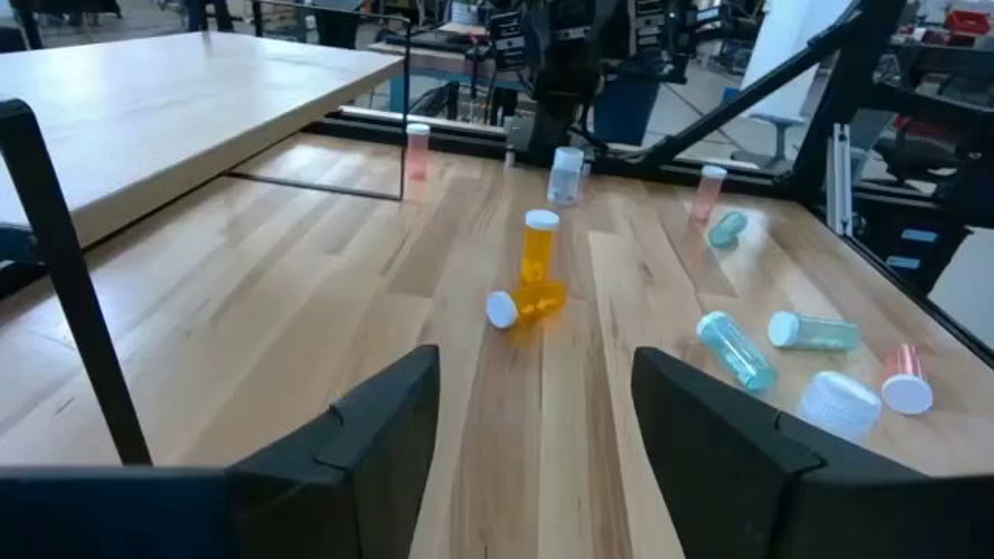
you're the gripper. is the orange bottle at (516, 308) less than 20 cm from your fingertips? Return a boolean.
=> False
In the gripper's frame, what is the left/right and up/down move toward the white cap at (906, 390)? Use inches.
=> Right by 10.4 in, down by 5.0 in.
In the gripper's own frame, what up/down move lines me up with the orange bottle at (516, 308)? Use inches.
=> Down by 3.5 in.
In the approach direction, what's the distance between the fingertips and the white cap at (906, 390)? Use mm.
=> 196 mm.
